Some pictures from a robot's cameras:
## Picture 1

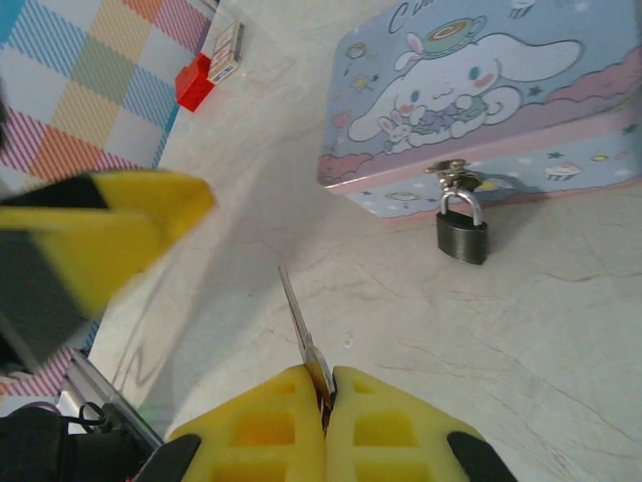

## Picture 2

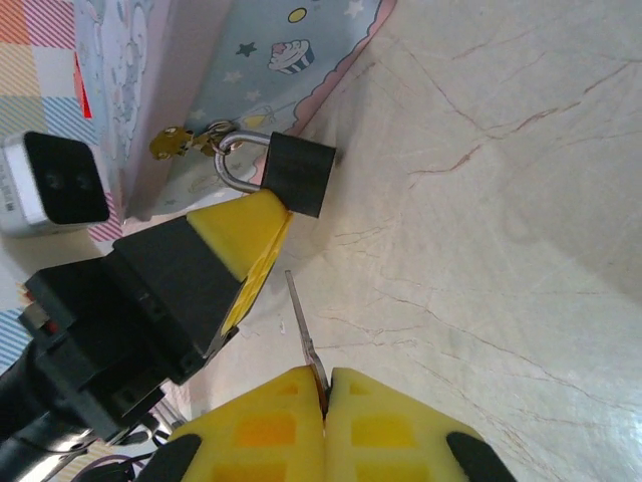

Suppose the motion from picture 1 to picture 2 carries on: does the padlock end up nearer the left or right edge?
left
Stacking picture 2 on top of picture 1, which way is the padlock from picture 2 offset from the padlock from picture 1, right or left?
left
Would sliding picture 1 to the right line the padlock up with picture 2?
no
